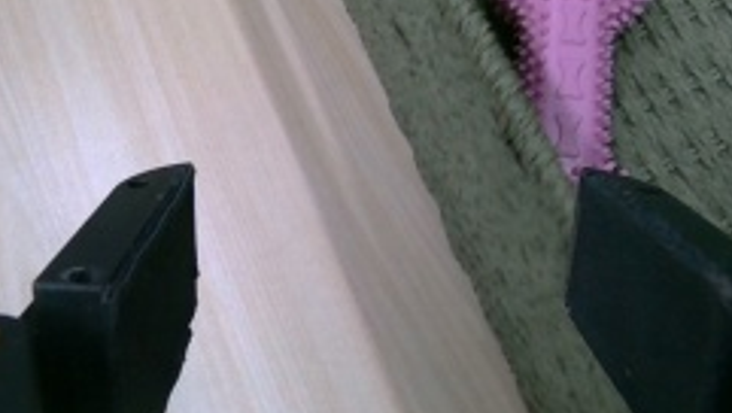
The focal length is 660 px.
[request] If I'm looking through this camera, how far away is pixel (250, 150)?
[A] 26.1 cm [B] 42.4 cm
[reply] [A]
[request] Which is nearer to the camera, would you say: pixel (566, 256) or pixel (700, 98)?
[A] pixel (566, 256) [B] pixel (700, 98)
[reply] [A]
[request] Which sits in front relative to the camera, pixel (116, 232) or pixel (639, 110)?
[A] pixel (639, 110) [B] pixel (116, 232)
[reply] [B]
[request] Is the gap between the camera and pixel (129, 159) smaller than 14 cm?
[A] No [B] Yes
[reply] [A]
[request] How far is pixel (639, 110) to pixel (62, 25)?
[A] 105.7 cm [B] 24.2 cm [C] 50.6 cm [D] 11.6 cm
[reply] [B]
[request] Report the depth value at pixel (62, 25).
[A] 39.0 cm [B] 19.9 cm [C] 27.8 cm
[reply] [C]
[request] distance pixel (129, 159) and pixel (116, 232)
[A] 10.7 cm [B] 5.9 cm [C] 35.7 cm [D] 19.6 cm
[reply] [D]
